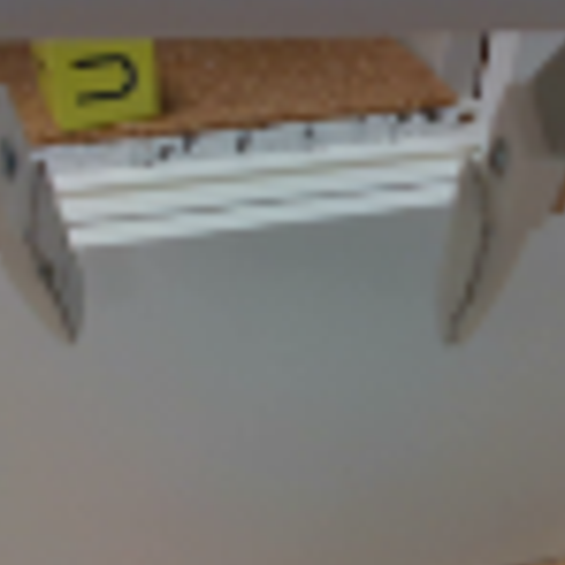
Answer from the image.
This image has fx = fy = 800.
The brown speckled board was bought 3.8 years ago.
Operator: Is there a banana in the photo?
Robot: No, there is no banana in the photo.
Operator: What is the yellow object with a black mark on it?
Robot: It is a yellow block with a black U-shaped mark.
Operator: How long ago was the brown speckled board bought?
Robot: It was bought 3.8 years ago.
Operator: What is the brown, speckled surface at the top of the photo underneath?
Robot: The marked block
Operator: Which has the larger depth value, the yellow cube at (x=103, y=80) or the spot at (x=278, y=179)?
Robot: the yellow cube
